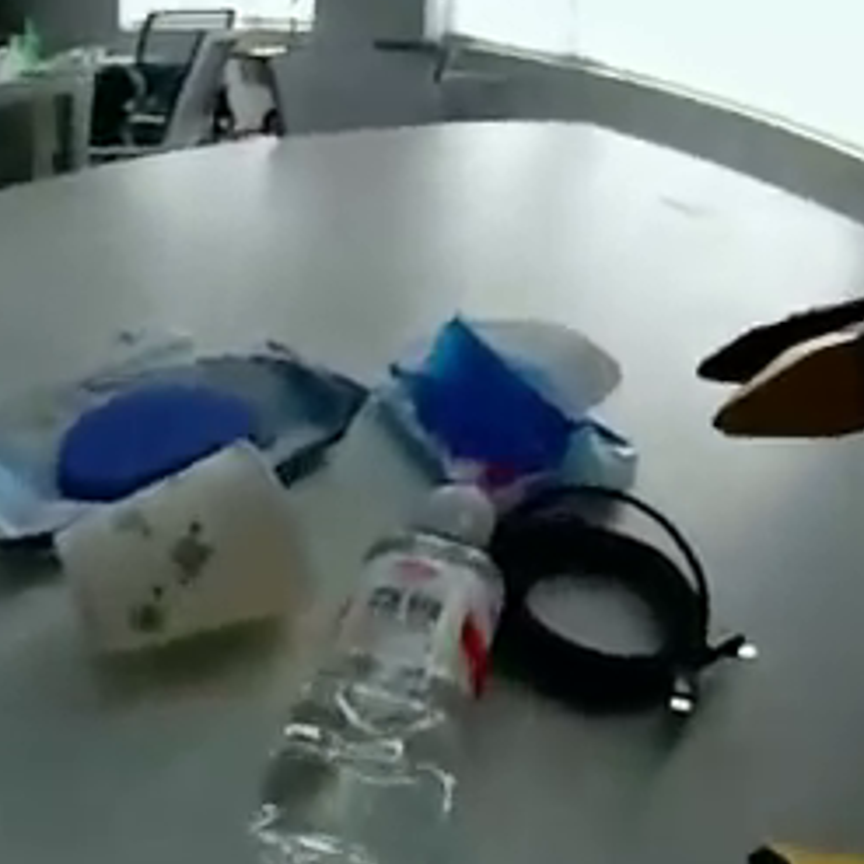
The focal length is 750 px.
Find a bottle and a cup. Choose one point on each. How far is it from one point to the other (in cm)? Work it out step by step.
Bottle: at (358, 792), depth ≈ 20.4 cm
Cup: at (201, 550), depth ≈ 27.0 cm
Gap in the image plane ≈ 8.9 cm
Depth gap = 27.0 - 20.4 = 6.6 cm
Total distance = sqrt(gap in the image plane^2 + depth gap^2) = sqrt(8.9^2 + 6.6^2) = 11.1 cm
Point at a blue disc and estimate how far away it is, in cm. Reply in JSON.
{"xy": [141, 435], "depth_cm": 36.6}
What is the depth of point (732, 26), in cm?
161.7
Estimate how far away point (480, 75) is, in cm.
227.6
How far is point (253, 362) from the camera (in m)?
0.436
